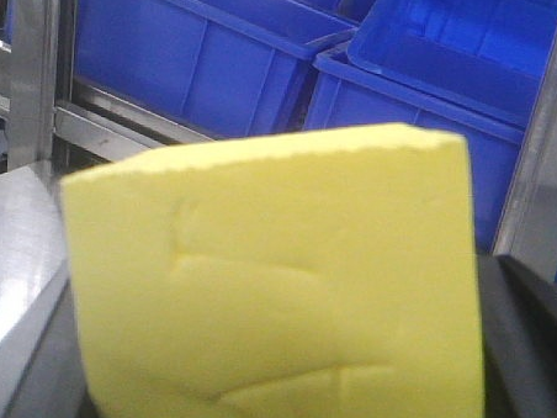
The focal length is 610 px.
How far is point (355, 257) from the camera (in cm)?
7.6
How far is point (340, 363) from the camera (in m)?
0.078
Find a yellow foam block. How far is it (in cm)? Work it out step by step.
Location: (276, 265)
Endpoints: (75, 311), (475, 283)
Size in the image = √((475 − 75)² + (311 − 283)²) = 401 px
Real size ≈ 5.2 cm
Depth = focal length × real size / size in the image = 610 × 5.2 / 401 = 7.9 cm
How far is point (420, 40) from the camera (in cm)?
105.2
